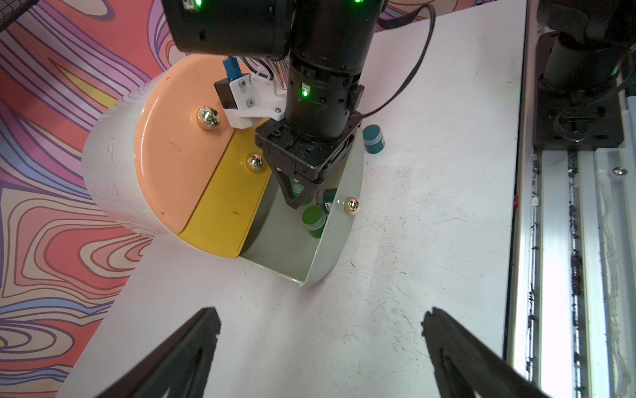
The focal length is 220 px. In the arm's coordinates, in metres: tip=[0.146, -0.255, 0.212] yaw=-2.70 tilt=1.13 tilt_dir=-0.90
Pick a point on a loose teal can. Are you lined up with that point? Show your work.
Loose teal can: pixel (373, 139)
Spot straight below the gripper: (399, 344)
Gap right in the image ≈ 0.017 m, ignoring height (the point only appears left of the landing spot because of the viewpoint)
Gap up in the image ≈ 0.262 m
Image right, in the arm's axes = (cos(yaw), sin(yaw)) = (cos(-2.70), sin(-2.70)) = (-0.904, -0.427)
Image up, in the arm's axes = (-sin(yaw), cos(yaw)) = (0.427, -0.904)
Move = gap right × image right + gap up × image up = 0.017 × (-0.904, -0.427) + 0.262 × (0.427, -0.904) = (0.097, -0.244) m
Target = tip + move = (0.146, -0.255) + (0.097, -0.244) = (0.243, -0.499) m
Distance to move = √(0.097² + (-0.244)²) = 0.263 m
Lined up (within 0.02 m)? 0.263 ≥ 0.02, so no
